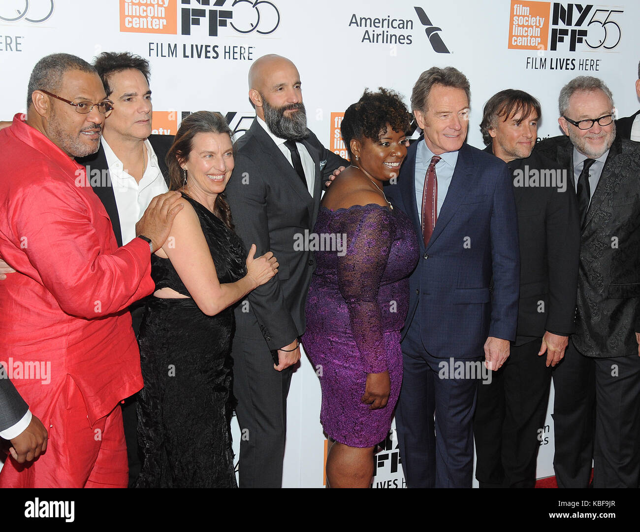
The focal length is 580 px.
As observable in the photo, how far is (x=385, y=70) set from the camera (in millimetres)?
3295

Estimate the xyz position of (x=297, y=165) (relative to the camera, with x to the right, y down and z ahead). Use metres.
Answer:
(-0.10, -0.46, 2.69)

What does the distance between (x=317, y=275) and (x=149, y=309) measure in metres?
0.72

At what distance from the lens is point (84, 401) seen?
2.08 metres

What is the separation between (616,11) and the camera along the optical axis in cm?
367

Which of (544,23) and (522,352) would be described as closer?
(522,352)

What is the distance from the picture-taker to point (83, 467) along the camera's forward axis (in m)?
2.09

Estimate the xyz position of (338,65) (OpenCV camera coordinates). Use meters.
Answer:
(0.10, -1.10, 3.22)

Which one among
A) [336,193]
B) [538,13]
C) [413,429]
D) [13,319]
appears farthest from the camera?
[538,13]

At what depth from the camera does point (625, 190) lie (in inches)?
112

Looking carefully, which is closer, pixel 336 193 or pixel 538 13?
pixel 336 193

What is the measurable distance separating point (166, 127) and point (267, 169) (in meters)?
0.79

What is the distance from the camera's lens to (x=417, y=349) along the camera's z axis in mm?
2727

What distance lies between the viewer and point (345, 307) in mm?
2420

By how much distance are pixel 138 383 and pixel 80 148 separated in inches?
35.9

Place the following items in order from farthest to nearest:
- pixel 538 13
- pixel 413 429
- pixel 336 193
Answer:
pixel 538 13, pixel 413 429, pixel 336 193

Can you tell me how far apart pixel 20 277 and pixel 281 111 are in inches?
52.0

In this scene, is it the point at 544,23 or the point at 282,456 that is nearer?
the point at 282,456

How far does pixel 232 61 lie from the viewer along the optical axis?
3.04m

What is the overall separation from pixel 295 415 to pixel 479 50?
240cm

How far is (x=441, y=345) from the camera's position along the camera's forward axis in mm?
2654

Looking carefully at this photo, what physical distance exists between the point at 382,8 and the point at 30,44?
5.96 ft

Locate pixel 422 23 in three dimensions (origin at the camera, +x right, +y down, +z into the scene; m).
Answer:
(0.58, -1.37, 3.32)
